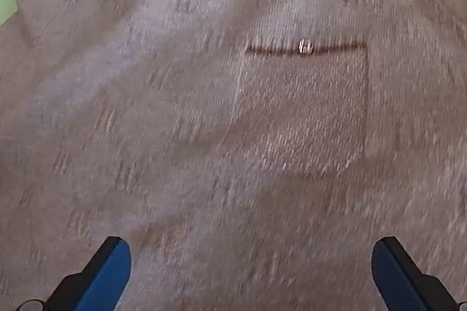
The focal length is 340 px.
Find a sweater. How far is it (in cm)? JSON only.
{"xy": [279, 74], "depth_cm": 17.7}
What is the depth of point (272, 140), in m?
0.16
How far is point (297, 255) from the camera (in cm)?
13.8
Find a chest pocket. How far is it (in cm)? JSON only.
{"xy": [300, 97], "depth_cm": 17.0}
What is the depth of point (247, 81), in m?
0.18
